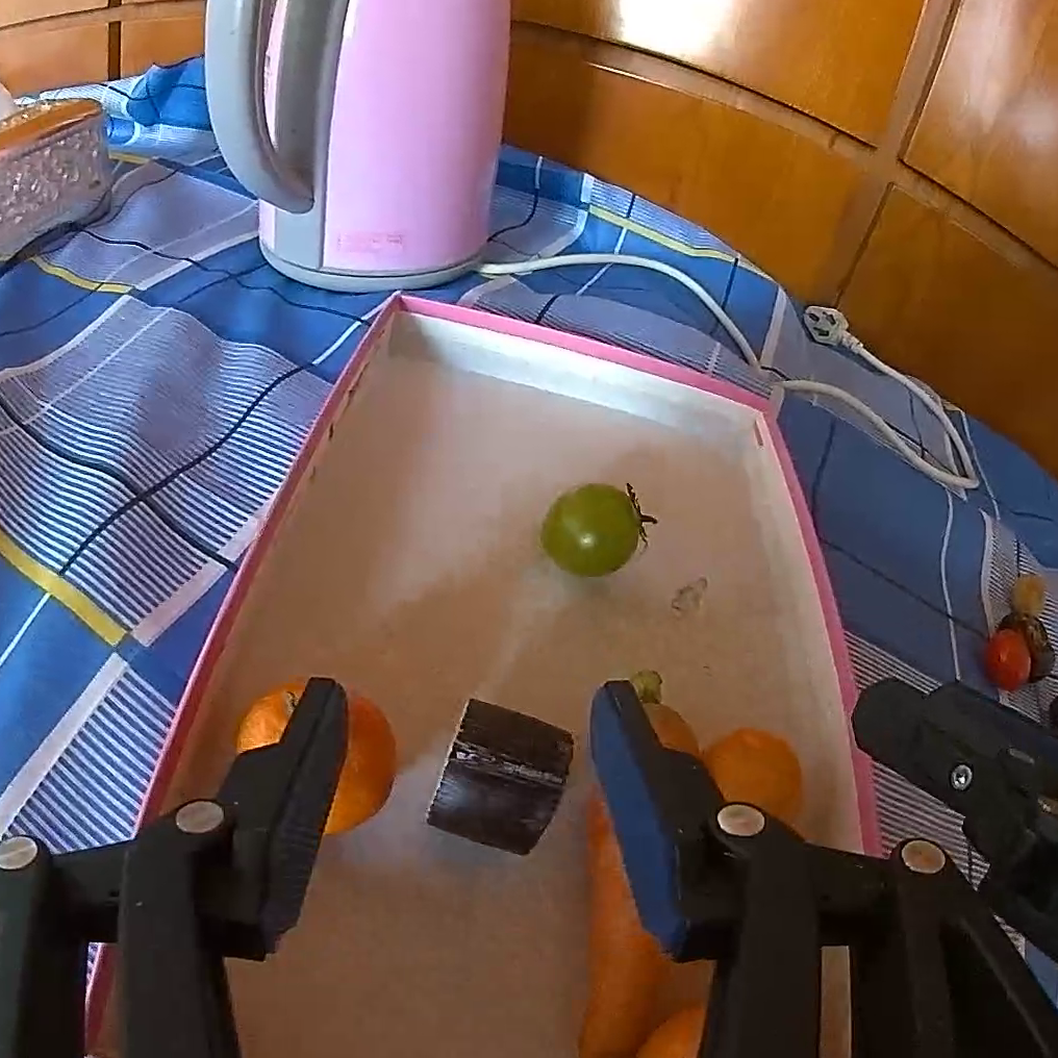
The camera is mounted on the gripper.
Query: To start with the leftmost of the two items in the image, which should the arm pick up, the pink kettle or the green tomato seen at x=596, y=526?
Result: the pink kettle
Query: The arm nudges the pink kettle directly toward the green tomato seen at x=596, y=526. In which image direction does the pink kettle move, right or left?
Result: right
Query: A graduated filter darkens the photo progressively toward its bottom edge. Which of the pink kettle or the green tomato seen at x=596, y=526 gets darkened more?
Result: the green tomato
